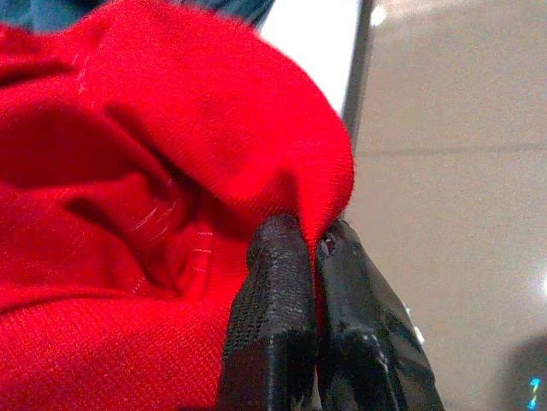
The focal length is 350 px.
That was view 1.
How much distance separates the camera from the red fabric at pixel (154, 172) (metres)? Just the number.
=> 0.11
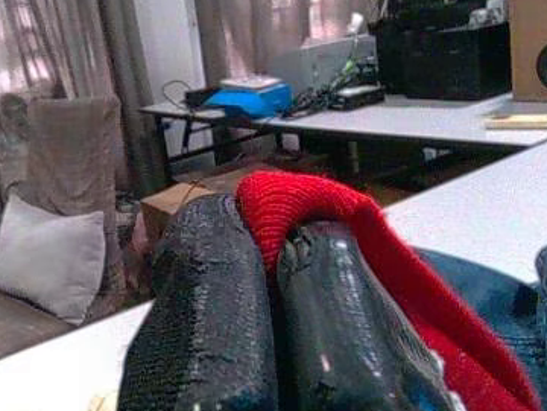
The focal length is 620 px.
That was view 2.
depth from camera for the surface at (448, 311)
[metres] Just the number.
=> 0.12
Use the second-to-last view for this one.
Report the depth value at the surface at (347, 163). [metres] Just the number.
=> 0.08
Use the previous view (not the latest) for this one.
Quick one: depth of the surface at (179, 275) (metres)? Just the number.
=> 0.12
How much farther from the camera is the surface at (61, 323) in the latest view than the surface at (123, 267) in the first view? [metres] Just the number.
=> 1.09
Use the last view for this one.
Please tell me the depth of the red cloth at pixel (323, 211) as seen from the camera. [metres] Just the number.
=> 0.09
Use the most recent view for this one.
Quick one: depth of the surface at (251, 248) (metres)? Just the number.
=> 0.08
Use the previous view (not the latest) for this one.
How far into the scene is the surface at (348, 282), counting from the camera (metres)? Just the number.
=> 0.07
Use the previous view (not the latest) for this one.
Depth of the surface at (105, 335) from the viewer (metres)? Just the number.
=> 0.08
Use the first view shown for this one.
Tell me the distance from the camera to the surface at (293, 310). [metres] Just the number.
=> 0.06
